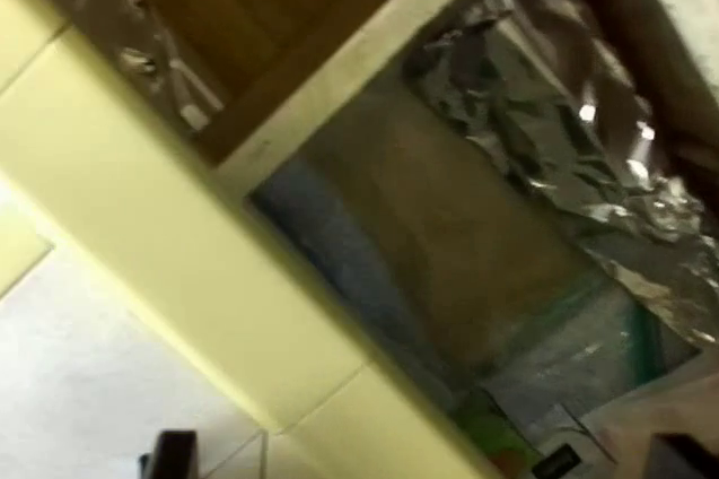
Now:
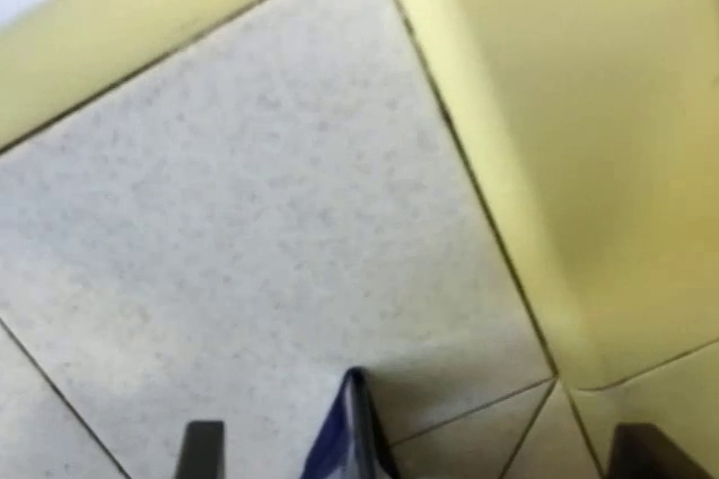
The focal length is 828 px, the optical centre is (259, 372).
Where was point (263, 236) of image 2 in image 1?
[61, 398]
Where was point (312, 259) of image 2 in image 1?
[93, 403]
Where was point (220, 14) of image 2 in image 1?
out of view
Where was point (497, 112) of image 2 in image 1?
[158, 308]
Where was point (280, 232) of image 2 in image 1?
[70, 393]
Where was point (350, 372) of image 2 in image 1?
[140, 458]
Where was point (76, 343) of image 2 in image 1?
out of view
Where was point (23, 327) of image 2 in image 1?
out of view
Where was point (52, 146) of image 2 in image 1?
out of view
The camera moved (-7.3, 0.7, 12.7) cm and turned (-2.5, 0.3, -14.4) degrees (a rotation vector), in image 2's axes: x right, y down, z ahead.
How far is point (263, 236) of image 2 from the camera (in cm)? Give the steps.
Same point in image 1: (61, 398)
Lens distortion: small
With the camera's turn undone = (61, 398) rotated by (2.5, -0.3, 14.4) degrees = (61, 312)
Shift in x = 61 - 263 = -202 px
Pixels from centre = 61 - 259 = -198 px
Depth = (focal length * move right - pixels from centre * move ahead) / shift = (828 * (-7.3) - (-198) * 12.7) / (-202) = (-6044.4 - (-2514.6)) / (-202) = -3529.8 / (-202) = 17.5 cm
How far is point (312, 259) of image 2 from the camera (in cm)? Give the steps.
Same point in image 1: (93, 403)
Lens distortion: small
With the camera's turn undone = (93, 403) rotated by (2.5, -0.3, 14.4) degrees = (90, 324)
Shift in x = 90 - 312 = -222 px
Pixels from centre = 90 - 259 = -169 px
Depth = (focal length * move right - pixels from centre * move ahead) / shift = (828 * (-7.3) - (-169) * 12.7) / (-222) = (-6044.4 - (-2146.3)) / (-222) = -3898.1 / (-222) = 17.6 cm
